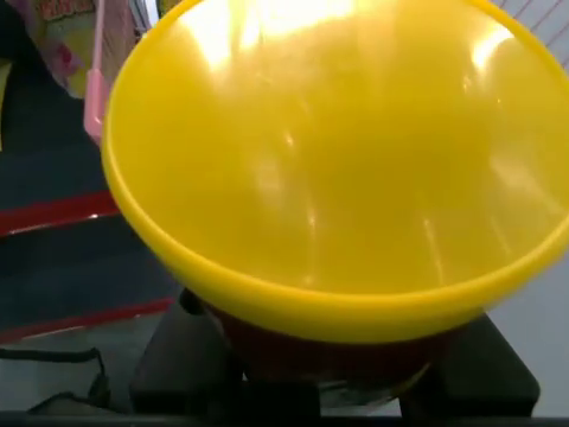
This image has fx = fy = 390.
[request] Does the spot at pixel x=36, y=206 appear deeper in the image than the spot at pixel x=537, y=339? Return a boolean.
[reply] False
[request] Does the spot at pixel x=155, y=288 appear deeper in the image than the spot at pixel x=80, y=204? Return a boolean.
[reply] True
[request] Judging from the image, how far is the spot at pixel x=155, y=288 from the spot at pixel x=537, y=339 in mm? A rough figure will do. Answer in a sentence.
[reply] The distance of the spot at pixel x=155, y=288 from the spot at pixel x=537, y=339 is about 882 mm.
